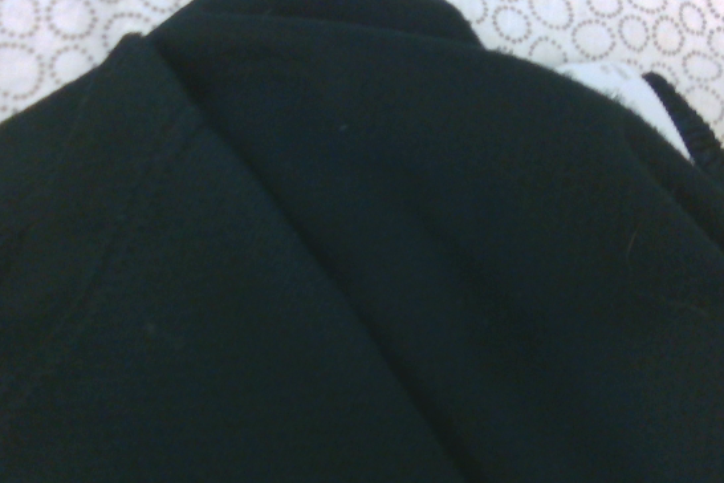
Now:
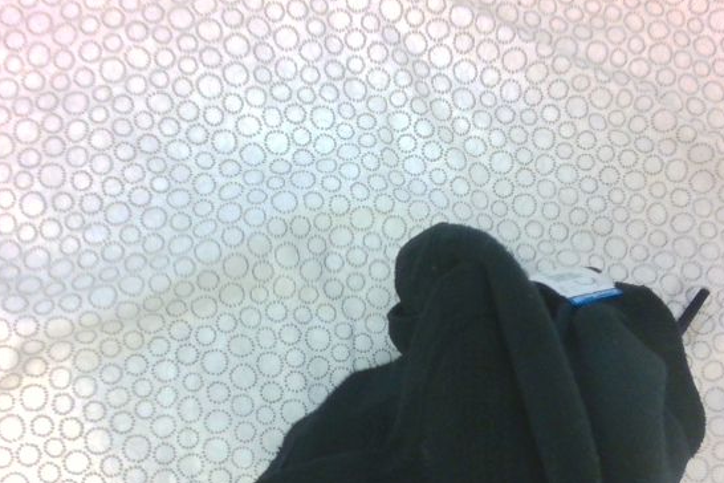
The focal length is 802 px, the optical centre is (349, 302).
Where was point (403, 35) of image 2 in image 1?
out of view
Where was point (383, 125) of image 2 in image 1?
out of view
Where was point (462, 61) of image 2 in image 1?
out of view
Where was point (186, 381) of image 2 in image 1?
out of view
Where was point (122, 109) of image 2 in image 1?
out of view
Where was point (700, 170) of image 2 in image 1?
out of view
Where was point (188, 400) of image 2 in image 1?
out of view
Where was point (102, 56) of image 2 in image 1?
out of view
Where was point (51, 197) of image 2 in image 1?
out of view
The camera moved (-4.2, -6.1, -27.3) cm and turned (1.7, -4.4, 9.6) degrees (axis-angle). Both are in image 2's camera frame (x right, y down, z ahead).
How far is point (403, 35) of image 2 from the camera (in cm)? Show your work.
Match in image 1: out of view, so can't triangulate
Depth ≈ 55.1 cm
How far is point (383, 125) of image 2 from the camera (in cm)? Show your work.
Match in image 1: out of view, so can't triangulate
Depth ≈ 54.3 cm
